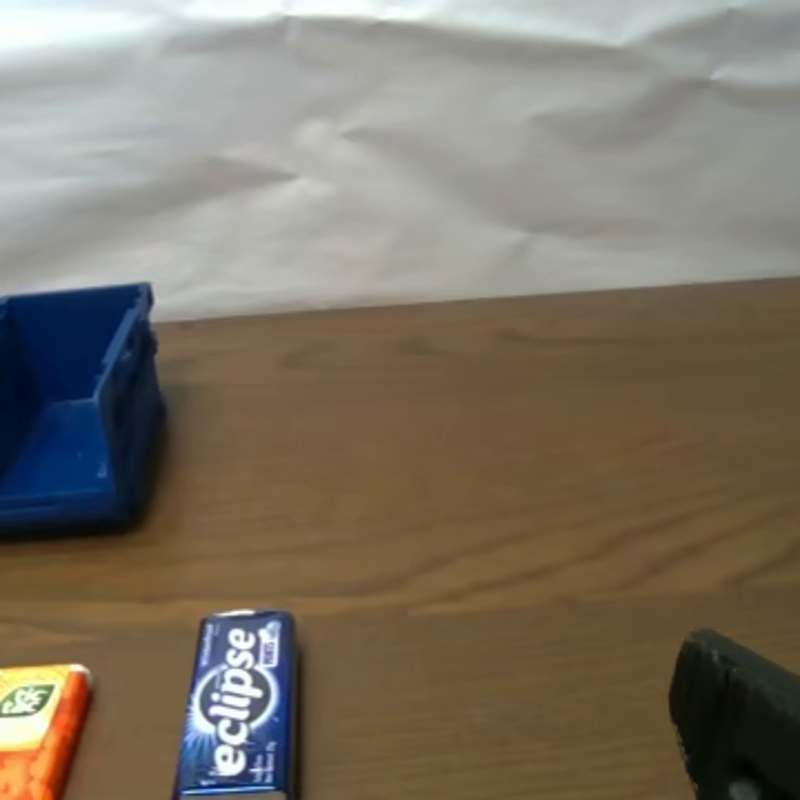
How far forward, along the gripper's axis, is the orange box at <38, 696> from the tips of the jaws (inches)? Something like 4.5 in.
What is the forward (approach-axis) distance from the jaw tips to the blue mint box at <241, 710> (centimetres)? Something like 10.2 cm.
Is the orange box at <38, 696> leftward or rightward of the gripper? Looks like left.
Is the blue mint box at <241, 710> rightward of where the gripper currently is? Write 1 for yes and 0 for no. 0
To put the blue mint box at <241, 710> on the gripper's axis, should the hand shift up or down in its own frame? Go down.
